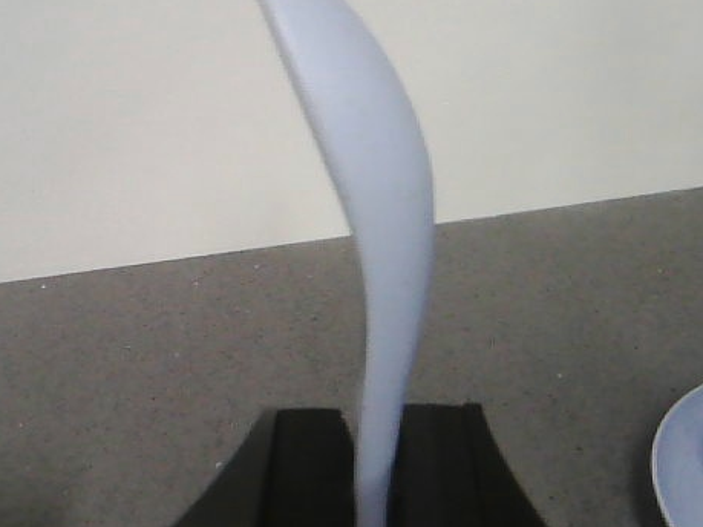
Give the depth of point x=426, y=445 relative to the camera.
10 centimeters
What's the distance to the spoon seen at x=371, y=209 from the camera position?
9 centimeters
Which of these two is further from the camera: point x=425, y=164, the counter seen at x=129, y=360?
the counter seen at x=129, y=360
